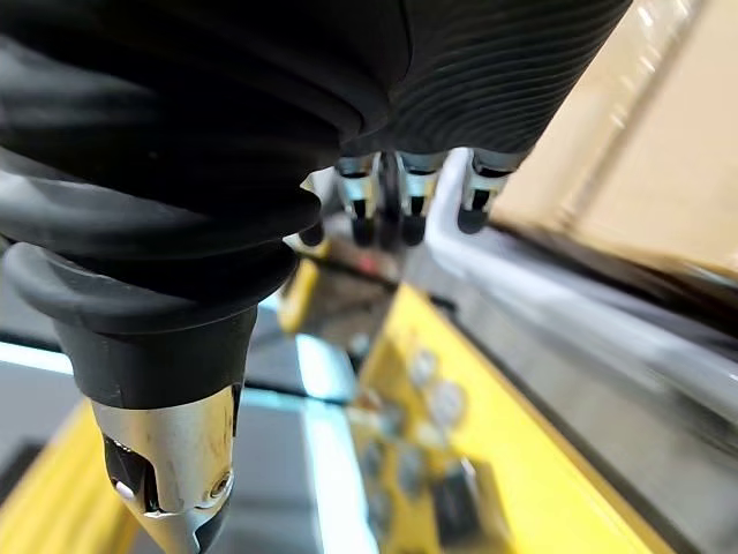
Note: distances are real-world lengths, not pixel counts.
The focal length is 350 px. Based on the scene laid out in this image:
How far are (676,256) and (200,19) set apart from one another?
17.9 cm

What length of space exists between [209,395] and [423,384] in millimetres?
693

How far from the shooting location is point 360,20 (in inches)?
1.81

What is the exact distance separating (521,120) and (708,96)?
0.451ft

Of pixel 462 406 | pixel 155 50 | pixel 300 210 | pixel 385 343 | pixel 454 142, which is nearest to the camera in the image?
pixel 155 50

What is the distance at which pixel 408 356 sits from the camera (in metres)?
0.809

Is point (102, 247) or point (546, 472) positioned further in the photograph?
point (546, 472)

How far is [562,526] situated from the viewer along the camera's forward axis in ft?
1.314

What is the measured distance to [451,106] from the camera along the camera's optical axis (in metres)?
0.073

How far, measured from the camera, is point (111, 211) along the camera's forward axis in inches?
1.81

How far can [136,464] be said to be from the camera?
0.226 feet

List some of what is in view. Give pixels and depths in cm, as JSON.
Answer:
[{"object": "ribbed matt cover", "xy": [174, 139], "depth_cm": 4.4}]

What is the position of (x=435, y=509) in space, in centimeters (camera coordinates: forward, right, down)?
(50.8, 10.9, 32.1)

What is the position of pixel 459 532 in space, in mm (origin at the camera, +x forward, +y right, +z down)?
(468, 133, 327)

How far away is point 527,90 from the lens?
7.0 cm

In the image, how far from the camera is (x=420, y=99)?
71 millimetres

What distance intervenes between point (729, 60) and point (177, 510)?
0.826 ft

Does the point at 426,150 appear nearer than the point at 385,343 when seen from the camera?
Yes
